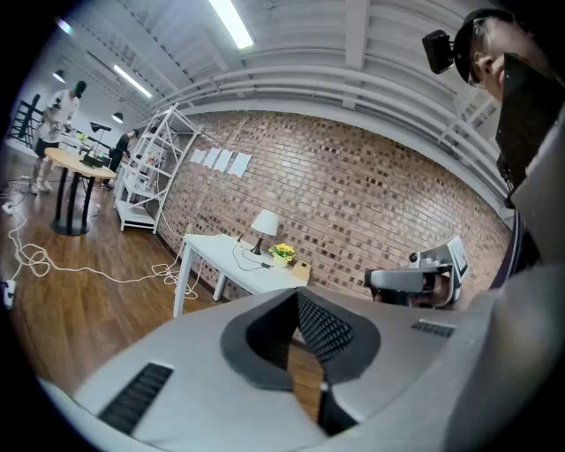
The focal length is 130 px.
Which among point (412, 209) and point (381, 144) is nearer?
point (412, 209)

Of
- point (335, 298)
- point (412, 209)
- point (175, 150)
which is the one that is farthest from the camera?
point (175, 150)

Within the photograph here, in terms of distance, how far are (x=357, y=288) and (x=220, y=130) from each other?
260.5 centimetres

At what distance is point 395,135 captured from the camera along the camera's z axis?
1099mm

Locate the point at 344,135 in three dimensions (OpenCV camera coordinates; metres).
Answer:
(0.560, -0.921, 1.220)

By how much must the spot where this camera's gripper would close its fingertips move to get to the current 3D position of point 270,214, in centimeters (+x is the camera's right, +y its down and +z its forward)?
(-17.3, -11.5, 91.2)

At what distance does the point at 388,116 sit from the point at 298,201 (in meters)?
1.568

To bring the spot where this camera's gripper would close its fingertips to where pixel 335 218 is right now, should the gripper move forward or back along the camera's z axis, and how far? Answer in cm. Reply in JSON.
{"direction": "forward", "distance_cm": 102.4}

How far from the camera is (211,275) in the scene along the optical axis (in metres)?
1.310

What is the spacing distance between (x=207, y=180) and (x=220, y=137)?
689 mm

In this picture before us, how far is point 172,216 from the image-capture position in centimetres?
157.2

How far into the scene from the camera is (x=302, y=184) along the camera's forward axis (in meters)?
1.237

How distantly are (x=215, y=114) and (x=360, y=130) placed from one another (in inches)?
90.08

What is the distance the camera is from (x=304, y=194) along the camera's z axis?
1219 millimetres

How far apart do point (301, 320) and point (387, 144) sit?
1.695 m

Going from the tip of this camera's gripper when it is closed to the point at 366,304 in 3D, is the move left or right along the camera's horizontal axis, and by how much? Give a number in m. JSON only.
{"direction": "right", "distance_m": 0.039}

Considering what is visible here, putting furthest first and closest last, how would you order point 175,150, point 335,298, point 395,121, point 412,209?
point 175,150 → point 395,121 → point 412,209 → point 335,298

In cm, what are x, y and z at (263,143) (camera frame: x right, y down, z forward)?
(-33.0, -91.4, 140.1)

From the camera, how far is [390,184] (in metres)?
1.066

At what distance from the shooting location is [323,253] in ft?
3.648

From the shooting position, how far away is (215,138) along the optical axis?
5.263 ft

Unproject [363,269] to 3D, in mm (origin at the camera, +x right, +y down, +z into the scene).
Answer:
(608, 409, 1024)

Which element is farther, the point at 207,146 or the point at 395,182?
the point at 207,146

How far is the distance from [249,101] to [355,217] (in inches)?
88.09

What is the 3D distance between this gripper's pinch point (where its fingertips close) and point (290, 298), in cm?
1.7

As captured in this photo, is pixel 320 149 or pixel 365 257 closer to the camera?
pixel 365 257

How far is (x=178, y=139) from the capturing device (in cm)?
187.7
